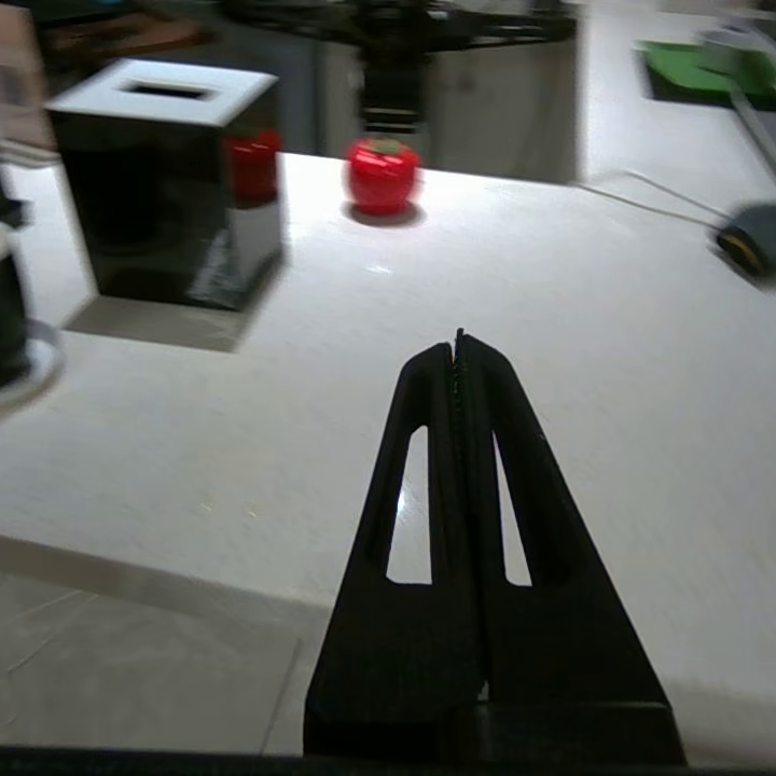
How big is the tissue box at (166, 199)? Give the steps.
Physical span ≈ 18.8 cm
Edges: (161, 62), (171, 301)
Span in the image = √((171 − 161)² + (301 − 62)²) = 239 px
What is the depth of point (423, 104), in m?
1.523
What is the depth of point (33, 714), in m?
1.159
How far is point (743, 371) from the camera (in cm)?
53.5
